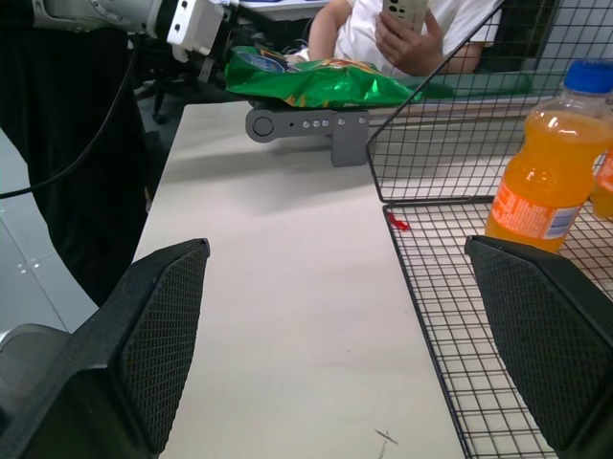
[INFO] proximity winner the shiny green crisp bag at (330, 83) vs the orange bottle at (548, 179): The orange bottle
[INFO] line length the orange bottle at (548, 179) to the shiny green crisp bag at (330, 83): 22.1 centimeters
